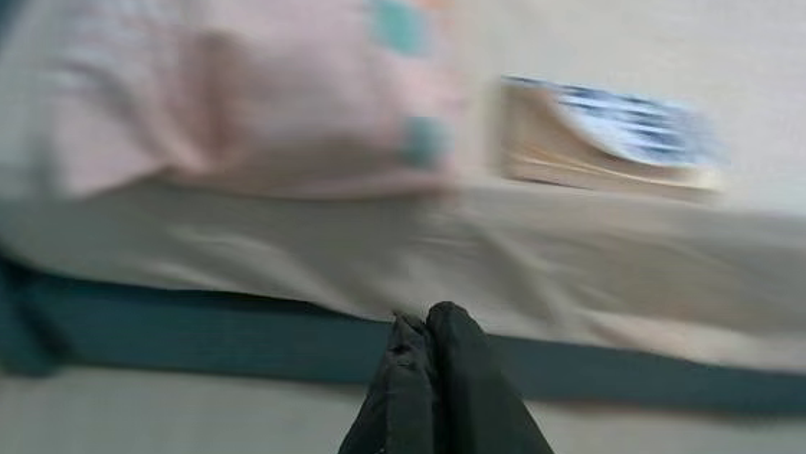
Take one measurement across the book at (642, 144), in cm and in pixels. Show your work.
Real size ≈ 17.0 cm
Opposite edges: (503, 126), (719, 155)
Size in pixels = √((719 - 503)² + (155 - 126)²) = 218 px
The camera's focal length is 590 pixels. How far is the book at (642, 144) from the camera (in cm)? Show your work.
Depth = focal length · real size / size in pixels = 590 · 17.0 / 218 = 46.0 cm
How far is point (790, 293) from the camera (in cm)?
51.3
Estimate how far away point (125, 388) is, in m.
0.841
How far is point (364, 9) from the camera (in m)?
0.380
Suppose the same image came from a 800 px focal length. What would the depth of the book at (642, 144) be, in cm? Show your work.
Depth = focal length · real size / size in pixels = 800 · 17.0 / 218 = 62.4 cm
